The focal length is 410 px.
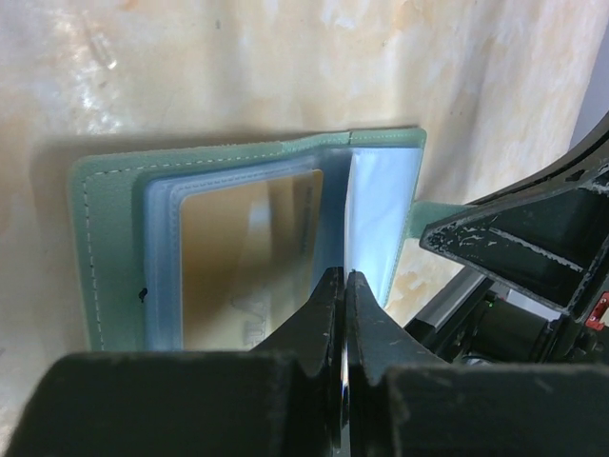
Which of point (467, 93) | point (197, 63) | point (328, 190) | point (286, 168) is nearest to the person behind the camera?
point (197, 63)

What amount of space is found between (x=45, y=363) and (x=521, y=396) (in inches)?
4.46

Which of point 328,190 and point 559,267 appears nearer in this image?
point 328,190

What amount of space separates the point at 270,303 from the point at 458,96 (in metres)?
0.151

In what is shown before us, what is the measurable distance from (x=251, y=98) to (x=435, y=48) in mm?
108

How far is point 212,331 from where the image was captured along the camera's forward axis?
0.476 feet

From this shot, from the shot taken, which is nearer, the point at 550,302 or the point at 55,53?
the point at 55,53

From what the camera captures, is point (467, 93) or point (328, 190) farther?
point (467, 93)

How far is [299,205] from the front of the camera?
155 mm

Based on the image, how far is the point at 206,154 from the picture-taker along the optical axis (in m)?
0.118

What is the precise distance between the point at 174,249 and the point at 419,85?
0.435 feet

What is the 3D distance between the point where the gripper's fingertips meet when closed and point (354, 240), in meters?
0.039

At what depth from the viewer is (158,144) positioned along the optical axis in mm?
108

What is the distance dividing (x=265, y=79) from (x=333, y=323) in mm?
74

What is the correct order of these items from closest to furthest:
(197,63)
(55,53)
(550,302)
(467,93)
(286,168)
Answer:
1. (55,53)
2. (197,63)
3. (286,168)
4. (550,302)
5. (467,93)

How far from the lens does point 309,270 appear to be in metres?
0.176

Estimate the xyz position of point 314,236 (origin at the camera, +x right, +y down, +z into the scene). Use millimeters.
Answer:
(4, 3, 169)

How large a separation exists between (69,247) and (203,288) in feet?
0.140

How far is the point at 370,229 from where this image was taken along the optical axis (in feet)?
0.625

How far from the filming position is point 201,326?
14.0 cm

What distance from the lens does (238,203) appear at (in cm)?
13.2

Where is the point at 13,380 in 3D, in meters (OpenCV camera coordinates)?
(-0.068, 0.036, 0.103)

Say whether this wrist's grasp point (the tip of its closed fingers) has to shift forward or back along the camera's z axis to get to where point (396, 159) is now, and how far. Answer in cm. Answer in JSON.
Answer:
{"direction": "forward", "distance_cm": 3.5}

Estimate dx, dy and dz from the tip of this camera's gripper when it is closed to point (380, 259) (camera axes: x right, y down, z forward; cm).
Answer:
(2.4, -0.4, 5.8)

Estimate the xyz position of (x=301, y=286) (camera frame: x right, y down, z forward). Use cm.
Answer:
(-0.1, 2.4, 17.6)

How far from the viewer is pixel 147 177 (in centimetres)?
10.7

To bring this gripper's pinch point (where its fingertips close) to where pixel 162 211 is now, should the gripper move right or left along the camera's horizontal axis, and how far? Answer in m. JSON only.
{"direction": "left", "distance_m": 0.052}
